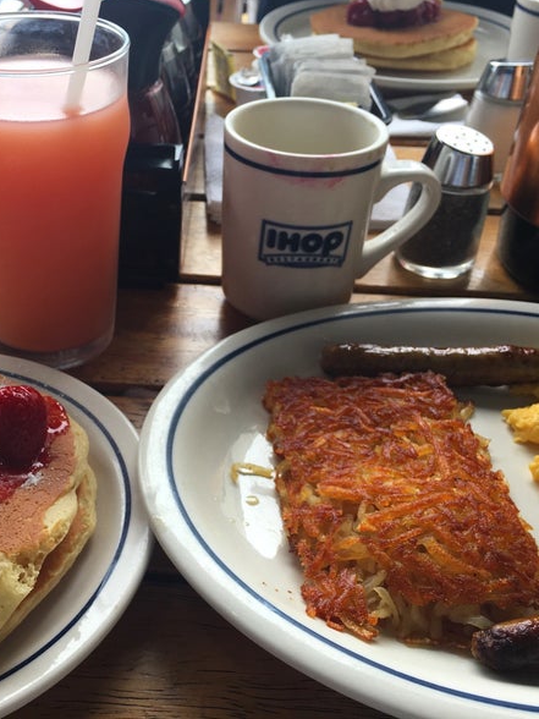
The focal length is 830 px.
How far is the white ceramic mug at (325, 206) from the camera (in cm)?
42.4
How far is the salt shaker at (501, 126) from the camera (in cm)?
55.5
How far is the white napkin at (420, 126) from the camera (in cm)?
62.7
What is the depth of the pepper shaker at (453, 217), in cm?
47.1
